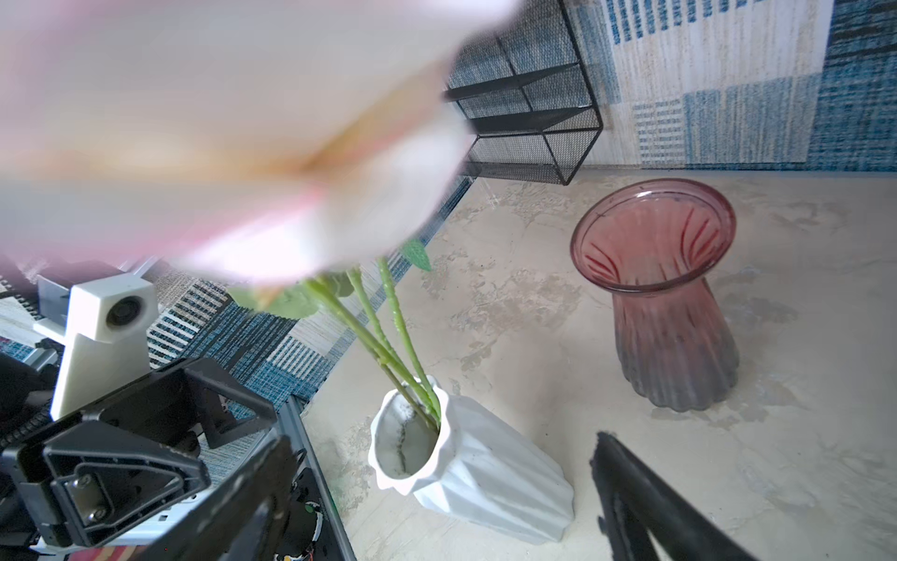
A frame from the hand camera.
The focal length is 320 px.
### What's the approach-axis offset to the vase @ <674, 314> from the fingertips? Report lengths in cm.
Close to 13.8 cm.

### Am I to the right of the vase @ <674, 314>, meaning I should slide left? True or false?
false

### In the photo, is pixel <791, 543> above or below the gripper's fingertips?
In the photo, pixel <791, 543> is below the gripper's fingertips.

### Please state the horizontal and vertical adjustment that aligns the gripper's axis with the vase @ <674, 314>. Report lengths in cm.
Move 17.8 cm to the right and 4.4 cm down.

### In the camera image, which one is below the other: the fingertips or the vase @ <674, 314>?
In the camera image, the fingertips are below the vase @ <674, 314>.

